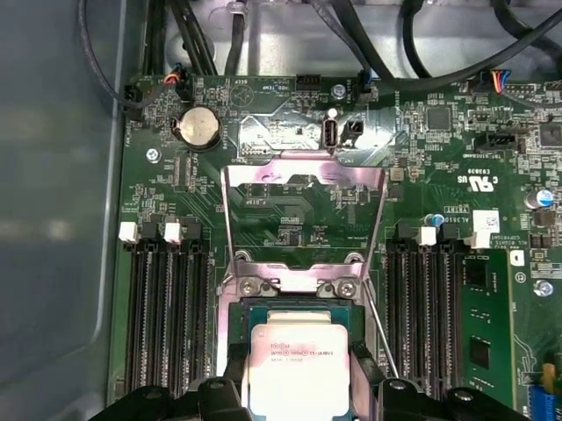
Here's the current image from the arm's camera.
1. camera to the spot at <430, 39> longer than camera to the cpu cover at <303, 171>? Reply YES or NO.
YES
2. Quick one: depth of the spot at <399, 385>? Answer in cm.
Approx. 11 centimetres
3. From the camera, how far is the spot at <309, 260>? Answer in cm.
Approx. 17 centimetres
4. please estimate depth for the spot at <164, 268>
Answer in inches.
Approx. 7 inches
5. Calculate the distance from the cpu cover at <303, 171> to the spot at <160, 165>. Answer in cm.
Approx. 9 centimetres
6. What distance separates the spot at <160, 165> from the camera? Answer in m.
Approx. 0.18 metres
